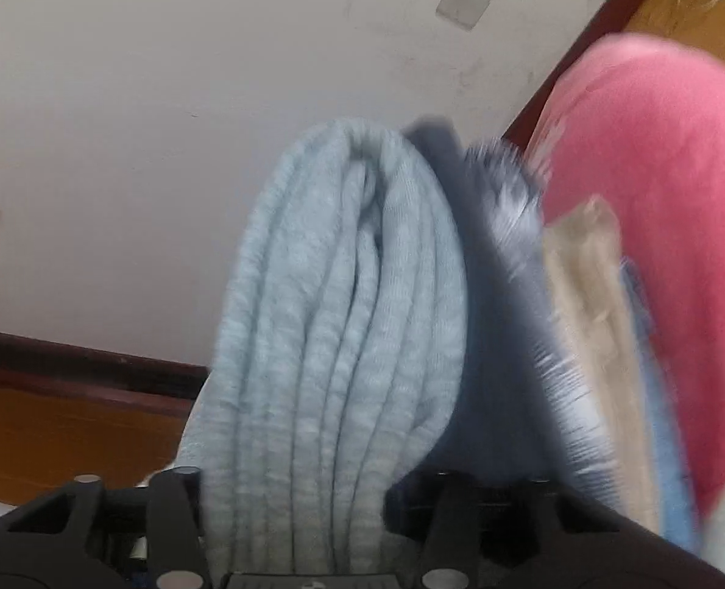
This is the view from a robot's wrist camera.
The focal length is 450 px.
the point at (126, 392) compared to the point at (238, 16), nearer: The point at (238, 16)
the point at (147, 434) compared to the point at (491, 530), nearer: The point at (491, 530)
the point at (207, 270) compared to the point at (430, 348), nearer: The point at (430, 348)
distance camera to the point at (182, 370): 1.88 m
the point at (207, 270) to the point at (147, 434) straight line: 1.43 m
